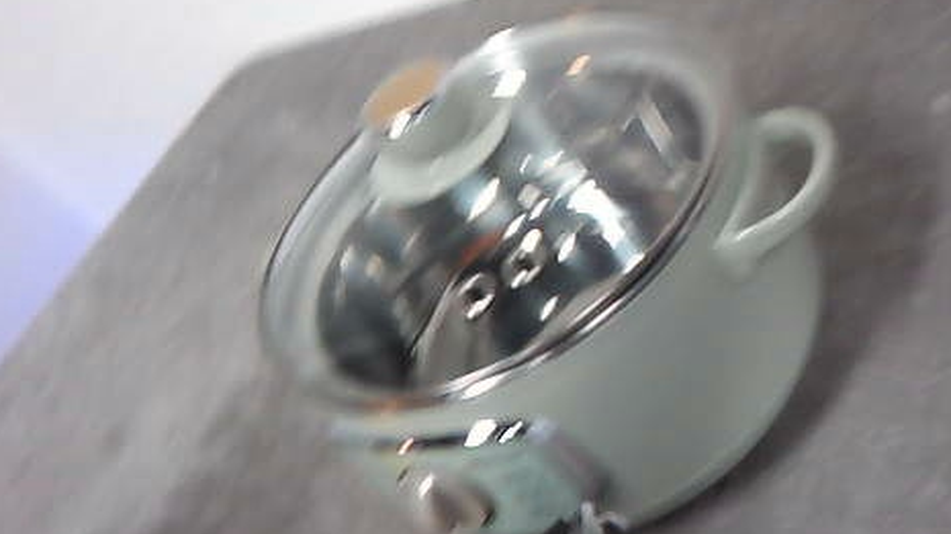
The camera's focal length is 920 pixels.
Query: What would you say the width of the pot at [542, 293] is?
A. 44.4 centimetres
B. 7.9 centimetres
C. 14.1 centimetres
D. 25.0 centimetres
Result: D
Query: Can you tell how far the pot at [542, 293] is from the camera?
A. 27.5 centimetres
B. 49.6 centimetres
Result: B
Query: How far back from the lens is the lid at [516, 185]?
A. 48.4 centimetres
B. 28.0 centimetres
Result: A
